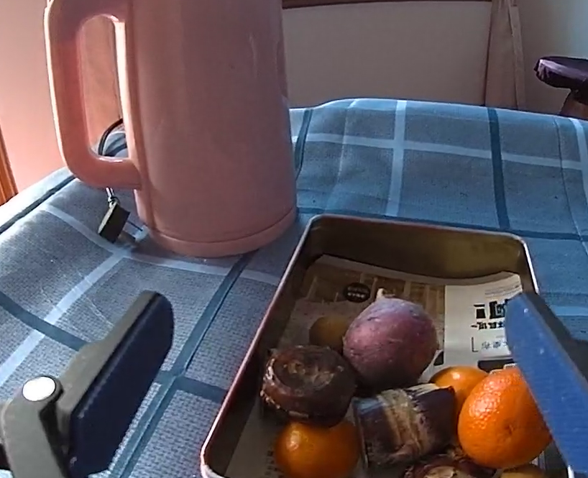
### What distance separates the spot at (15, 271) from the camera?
288 millimetres

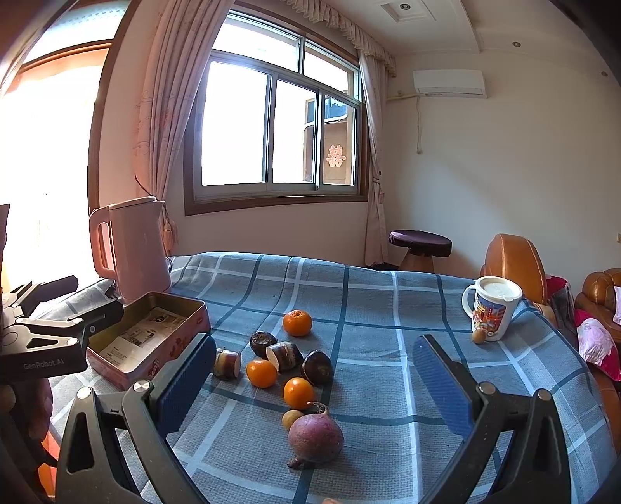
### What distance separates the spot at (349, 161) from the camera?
2265 millimetres

